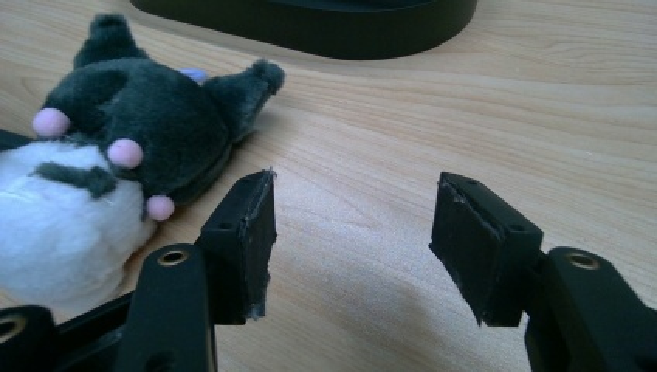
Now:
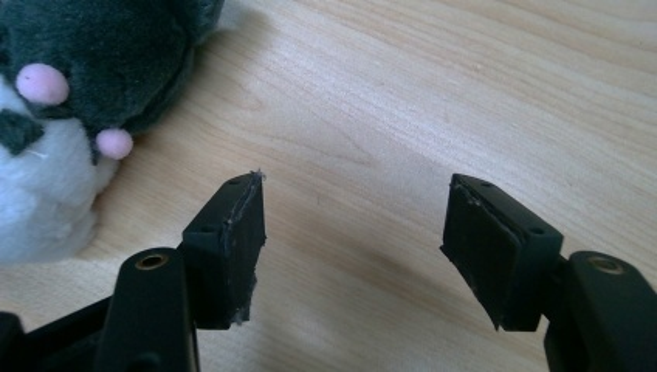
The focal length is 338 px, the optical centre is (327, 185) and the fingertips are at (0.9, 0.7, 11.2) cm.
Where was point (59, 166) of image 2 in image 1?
[120, 213]
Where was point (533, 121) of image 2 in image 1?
[529, 185]
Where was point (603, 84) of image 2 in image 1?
[591, 153]
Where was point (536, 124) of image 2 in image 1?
[533, 188]
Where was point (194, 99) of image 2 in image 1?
[224, 182]
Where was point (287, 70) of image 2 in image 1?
[300, 157]
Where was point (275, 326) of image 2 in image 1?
out of view
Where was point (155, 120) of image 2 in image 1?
[194, 194]
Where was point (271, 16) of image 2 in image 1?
[290, 121]
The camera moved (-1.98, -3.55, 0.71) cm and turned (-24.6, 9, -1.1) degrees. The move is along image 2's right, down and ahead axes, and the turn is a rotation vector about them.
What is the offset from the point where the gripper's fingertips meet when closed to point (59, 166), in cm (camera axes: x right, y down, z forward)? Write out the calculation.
In image 1: (120, 213)
Lens distortion: small
With the camera's turn undone = (120, 213) rotated by (24.6, -9, 1.1) degrees = (21, 51)
Shift in y = 51 − 166 = -115 px
Pixels from centre = 51 − 185 = -134 px
Depth = (focal length × move down − pixels from centre × move ahead) ÷ shift = (338 × (-3.55) − (-134) × 0.71) ÷ (-115) = (-1199.9 − (-95.14)) ÷ (-115) = -1104.76 ÷ (-115) = 9.6 cm
Right of the camera = (x − centre x) × depth ÷ focal length = (59 − 327) × 9.6 ÷ 338 = -7.6 cm
Down from the camera = (y − centre y) × depth ÷ focal length = (166 − 185) × 9.6 ÷ 338 = -0.5 cm
From the fingertips = (right, down, depth) − fingertips = (-7.6, -0.5, 9.6) − (0.9, 0.7, 11.2) = (-8.5, -1.2, -1.6) cm
Between the fingers? no
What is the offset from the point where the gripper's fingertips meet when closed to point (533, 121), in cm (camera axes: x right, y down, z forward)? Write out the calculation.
In image 1: (529, 185)
Lens distortion: small
With the camera's turn undone = (529, 185) rotated by (24.6, -9, 1.1) degrees = (478, 40)
Shift in y = 40 − 121 = -81 px
Pixels from centre = 40 − 185 = -145 px
Depth = (focal length × move down − pixels from centre × move ahead) ÷ shift = (338 × (-3.55) − (-145) × 0.71) ÷ (-81) = (-1199.9 − (-102.95)) ÷ (-81) = -1096.95 ÷ (-81) = 13.5 cm
Right of the camera = (x − centre x) × depth ÷ focal length = (533 − 327) × 13.5 ÷ 338 = 8.2 cm
Down from the camera = (y − centre y) × depth ÷ focal length = (121 − 185) × 13.5 ÷ 338 = -2.6 cm
From the fingertips = (right, down, depth) − fingertips = (8.2, -2.6, 13.5) − (0.9, 0.7, 11.2) = (7.3, -3.3, 2.3) cm
Between the fingers? no
